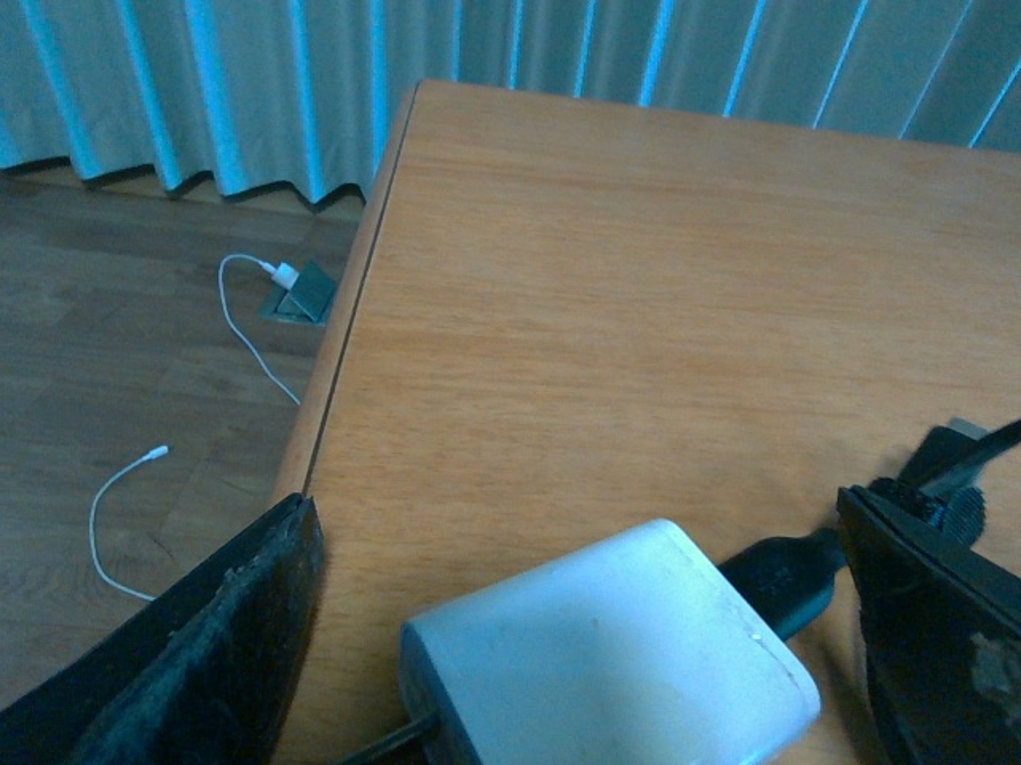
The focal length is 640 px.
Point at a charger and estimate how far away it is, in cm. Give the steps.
Position in the image: (607, 660)
Endpoints: (401, 643), (782, 643)
Size in the image = 782 - 401 = 381 px
True size ≈ 5.7 cm
Distance from the camera = focal length × true size / size in the image = 640 × 5.7 / 381 = 9.6 cm
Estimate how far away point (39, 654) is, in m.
0.60
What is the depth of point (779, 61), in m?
1.13
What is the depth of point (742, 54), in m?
1.11
